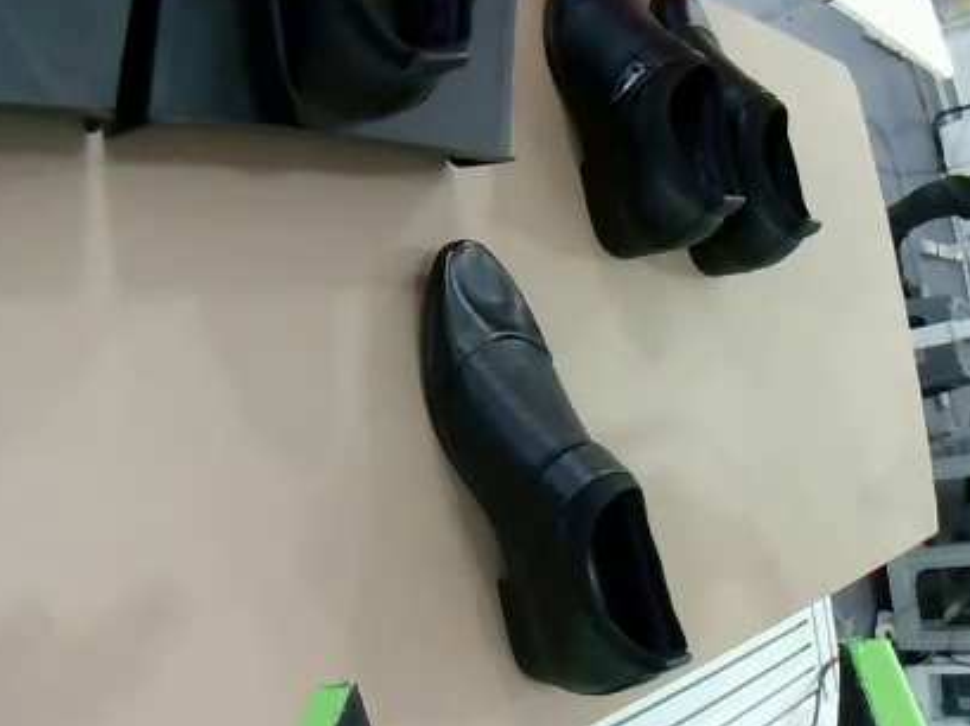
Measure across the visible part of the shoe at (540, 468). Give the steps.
True size: about 26.8 cm
Opposite edges: (460, 244), (619, 688)
Apparent size = sqrt((619 - 460)^2 + (688 - 244)^2) = 472 px
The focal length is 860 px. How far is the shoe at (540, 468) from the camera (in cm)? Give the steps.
Depth = focal length * true size / apparent size = 860 * 26.8 / 472 = 48.8 cm
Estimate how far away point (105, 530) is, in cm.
34.8
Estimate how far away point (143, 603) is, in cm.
35.7
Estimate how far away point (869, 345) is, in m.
0.92
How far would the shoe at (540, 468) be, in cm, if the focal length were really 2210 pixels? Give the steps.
Depth = focal length * true size / apparent size = 2210 * 26.8 / 472 = 125.5 cm
